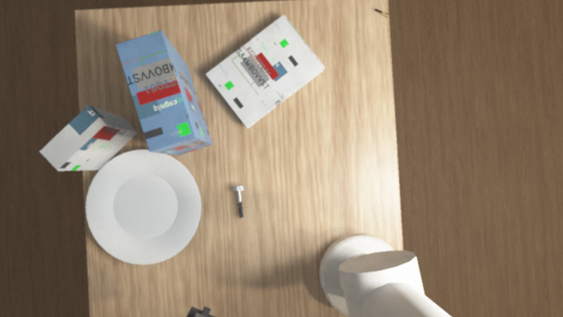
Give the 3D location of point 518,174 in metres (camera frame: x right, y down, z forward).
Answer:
(0.788, 0.052, 1.552)

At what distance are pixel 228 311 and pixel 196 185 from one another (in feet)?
0.753

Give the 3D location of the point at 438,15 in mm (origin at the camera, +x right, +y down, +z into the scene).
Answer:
(521, -474, 1548)

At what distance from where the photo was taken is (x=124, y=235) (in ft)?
2.630

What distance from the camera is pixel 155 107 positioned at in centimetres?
59.8

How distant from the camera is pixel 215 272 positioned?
0.814 metres

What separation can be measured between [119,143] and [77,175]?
81.5 cm

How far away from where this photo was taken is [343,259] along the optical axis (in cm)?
78.9

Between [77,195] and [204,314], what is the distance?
1034 millimetres

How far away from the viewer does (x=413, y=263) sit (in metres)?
0.618

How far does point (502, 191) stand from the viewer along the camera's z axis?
1.549m

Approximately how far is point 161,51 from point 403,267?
0.421 meters

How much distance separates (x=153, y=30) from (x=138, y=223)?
34.2 centimetres

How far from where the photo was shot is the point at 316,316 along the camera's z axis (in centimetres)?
82.0

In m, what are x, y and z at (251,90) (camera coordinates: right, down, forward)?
(-0.052, -0.118, 0.799)

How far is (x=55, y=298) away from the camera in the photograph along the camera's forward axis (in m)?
1.478

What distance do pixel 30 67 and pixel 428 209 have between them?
4.533 feet

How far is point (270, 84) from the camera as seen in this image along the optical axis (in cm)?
80.1
